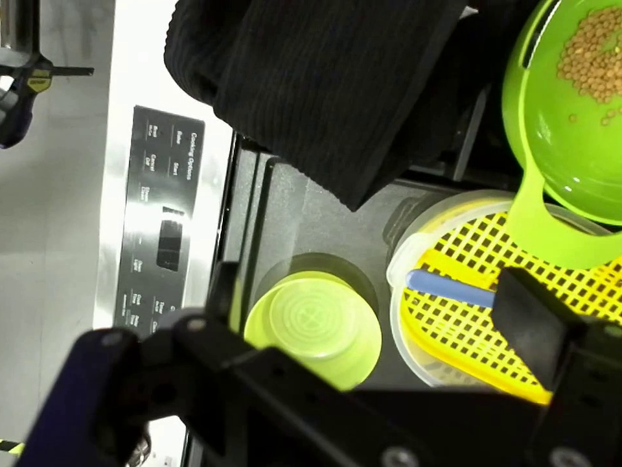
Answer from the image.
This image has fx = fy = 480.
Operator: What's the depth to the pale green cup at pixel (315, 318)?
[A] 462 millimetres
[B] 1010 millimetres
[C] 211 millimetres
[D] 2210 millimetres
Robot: [A]
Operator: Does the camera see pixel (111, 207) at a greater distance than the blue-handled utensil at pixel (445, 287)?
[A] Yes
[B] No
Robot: [A]
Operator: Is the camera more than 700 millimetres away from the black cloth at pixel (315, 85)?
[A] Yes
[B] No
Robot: [B]
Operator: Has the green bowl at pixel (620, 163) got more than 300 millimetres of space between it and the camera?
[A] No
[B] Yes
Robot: [B]
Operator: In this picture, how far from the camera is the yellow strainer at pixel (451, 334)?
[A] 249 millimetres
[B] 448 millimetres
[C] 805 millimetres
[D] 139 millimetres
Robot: [B]
